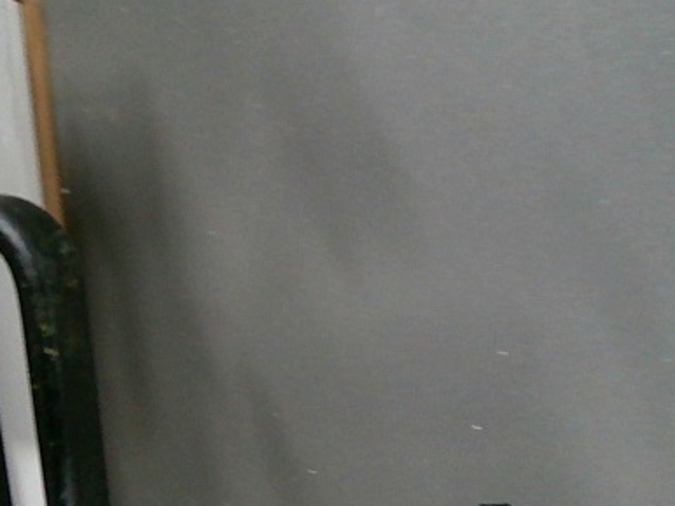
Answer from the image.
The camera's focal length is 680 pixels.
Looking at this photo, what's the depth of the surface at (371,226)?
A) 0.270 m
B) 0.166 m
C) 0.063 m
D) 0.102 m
A

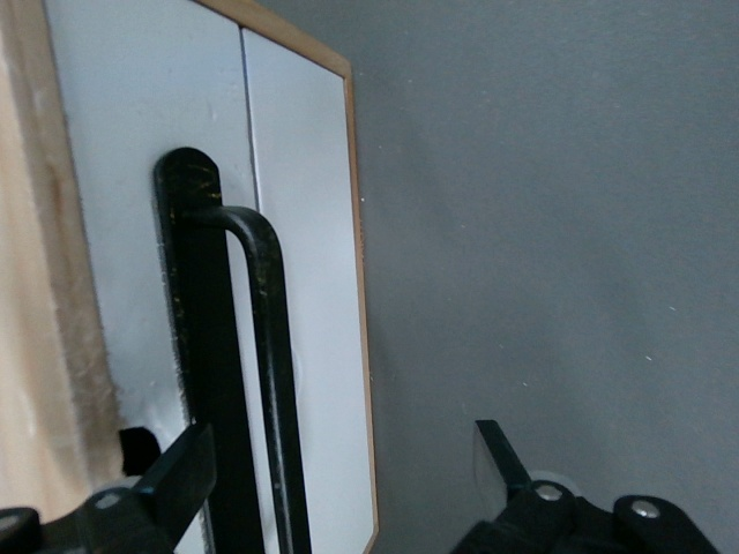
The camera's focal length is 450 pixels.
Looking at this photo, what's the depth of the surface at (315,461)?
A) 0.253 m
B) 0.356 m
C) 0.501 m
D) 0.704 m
A

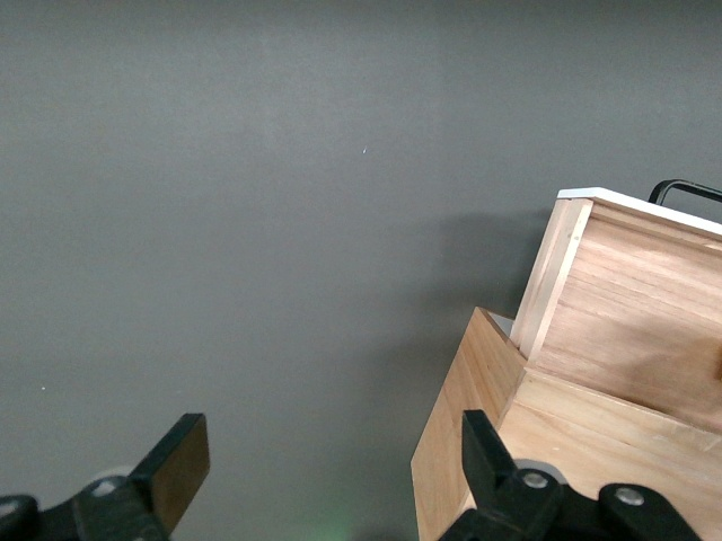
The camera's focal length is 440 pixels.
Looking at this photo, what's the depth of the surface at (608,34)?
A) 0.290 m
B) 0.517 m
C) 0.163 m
B

